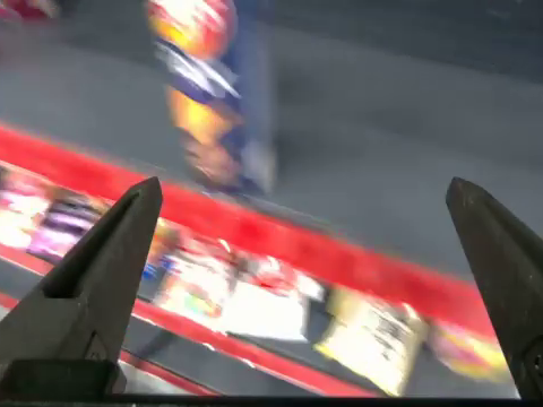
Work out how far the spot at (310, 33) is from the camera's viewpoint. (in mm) Roughly 490 mm from the viewpoint.
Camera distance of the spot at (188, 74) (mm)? 203 mm or so.
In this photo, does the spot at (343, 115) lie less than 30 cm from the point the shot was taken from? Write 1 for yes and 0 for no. 0
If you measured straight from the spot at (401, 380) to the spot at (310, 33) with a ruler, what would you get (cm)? Approximately 56.3 cm.
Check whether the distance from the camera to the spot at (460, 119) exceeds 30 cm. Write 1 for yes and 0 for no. 1
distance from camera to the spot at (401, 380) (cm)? 62.4 cm, roughly.
